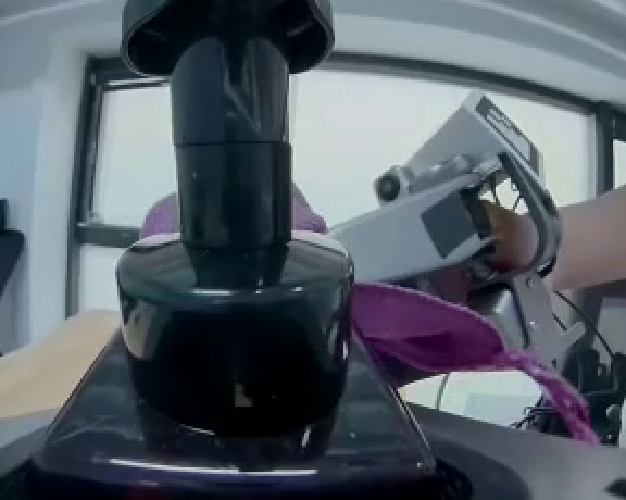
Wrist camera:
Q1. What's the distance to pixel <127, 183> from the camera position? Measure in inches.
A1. It's roughly 53.0 inches from the lens.

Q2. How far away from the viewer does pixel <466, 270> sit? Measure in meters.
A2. 0.189 meters from the camera.

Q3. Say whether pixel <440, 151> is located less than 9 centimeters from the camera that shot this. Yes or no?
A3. No.

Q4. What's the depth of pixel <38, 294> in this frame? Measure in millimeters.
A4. Depth: 1065 millimeters.

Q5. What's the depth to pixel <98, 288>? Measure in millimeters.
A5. Depth: 1359 millimeters.

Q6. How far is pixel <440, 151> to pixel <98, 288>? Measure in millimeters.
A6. I get 1619 millimeters.

